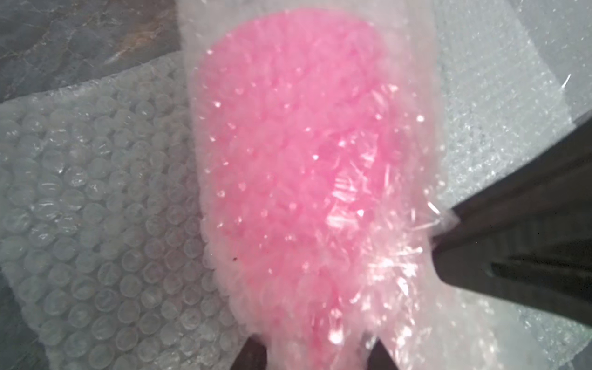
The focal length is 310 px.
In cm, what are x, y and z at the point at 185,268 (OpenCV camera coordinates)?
(-5.5, 3.9, 16.1)

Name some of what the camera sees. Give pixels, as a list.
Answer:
- hot pink wine glass (293,139)

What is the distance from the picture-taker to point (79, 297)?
147mm

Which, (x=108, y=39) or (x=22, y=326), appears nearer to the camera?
(x=22, y=326)

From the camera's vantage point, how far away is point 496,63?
9.73 inches

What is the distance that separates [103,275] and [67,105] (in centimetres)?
8.0

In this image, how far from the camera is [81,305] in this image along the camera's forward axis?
147 millimetres

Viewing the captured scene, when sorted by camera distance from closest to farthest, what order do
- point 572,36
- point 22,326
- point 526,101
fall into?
1. point 22,326
2. point 526,101
3. point 572,36

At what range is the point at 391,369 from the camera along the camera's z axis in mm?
77

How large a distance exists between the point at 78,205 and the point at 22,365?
6.3cm

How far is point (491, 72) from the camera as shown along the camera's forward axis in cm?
24.1

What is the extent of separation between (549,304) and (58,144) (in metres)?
0.206

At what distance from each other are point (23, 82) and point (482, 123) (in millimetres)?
276

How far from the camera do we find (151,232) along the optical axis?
0.519 ft

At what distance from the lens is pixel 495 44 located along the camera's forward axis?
0.255 meters

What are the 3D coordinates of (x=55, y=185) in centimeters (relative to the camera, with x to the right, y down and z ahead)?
(-11.1, 0.0, 15.1)

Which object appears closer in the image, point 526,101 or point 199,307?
point 199,307

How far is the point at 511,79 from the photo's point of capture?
24.8 cm
